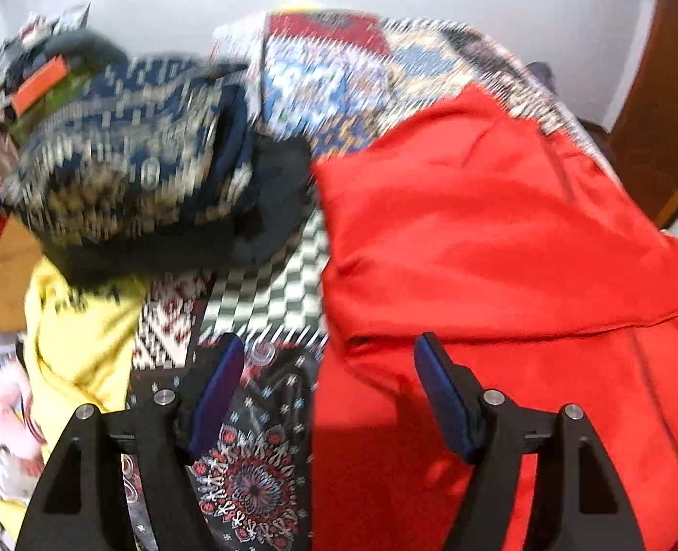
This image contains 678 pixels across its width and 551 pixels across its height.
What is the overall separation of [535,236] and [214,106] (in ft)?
0.933

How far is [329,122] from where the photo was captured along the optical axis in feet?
1.109

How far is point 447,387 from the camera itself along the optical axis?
3.33 inches

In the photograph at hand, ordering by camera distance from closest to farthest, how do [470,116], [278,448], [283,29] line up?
[278,448] → [470,116] → [283,29]

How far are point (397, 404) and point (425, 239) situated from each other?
0.125 meters

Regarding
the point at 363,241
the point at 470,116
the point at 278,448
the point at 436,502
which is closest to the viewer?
the point at 436,502

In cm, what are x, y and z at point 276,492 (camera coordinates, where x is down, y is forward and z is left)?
(15.4, 16.7, 4.2)

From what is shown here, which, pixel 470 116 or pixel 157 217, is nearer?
pixel 157 217

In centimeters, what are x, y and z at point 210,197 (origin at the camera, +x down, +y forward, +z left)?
(-5.4, 19.2, 9.1)

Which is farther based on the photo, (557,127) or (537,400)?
(557,127)

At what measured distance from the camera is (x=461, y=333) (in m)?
0.179

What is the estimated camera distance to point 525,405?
15.0 cm

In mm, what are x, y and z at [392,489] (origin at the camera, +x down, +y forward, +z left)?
(120, 134, -31)

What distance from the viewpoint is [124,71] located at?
0.634 feet

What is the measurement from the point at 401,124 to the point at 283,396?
0.952 feet

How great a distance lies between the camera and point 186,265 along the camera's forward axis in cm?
21.6

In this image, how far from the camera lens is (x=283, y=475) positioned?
6.86 inches

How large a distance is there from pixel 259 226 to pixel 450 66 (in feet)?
1.603

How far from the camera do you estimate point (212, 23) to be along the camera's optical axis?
2.830 feet

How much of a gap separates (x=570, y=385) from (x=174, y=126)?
1.113ft

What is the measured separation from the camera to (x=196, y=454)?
0.061m

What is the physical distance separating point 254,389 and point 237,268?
9.1 centimetres

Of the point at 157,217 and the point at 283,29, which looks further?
the point at 283,29
